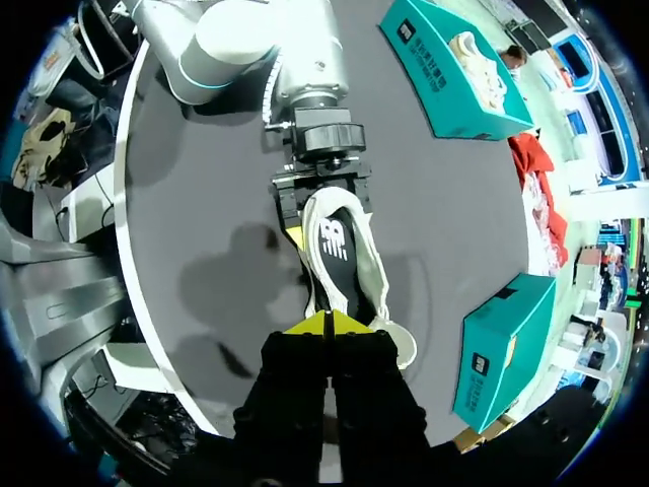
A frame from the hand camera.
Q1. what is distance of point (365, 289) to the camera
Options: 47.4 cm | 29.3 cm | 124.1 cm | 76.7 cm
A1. 29.3 cm

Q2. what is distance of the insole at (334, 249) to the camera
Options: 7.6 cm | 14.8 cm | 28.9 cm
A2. 28.9 cm

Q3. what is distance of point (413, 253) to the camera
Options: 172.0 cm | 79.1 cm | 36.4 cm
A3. 36.4 cm

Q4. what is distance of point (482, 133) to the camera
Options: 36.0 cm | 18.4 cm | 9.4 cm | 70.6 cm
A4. 36.0 cm

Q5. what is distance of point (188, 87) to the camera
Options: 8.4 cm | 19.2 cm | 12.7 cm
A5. 19.2 cm

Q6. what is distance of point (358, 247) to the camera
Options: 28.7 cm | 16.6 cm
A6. 28.7 cm

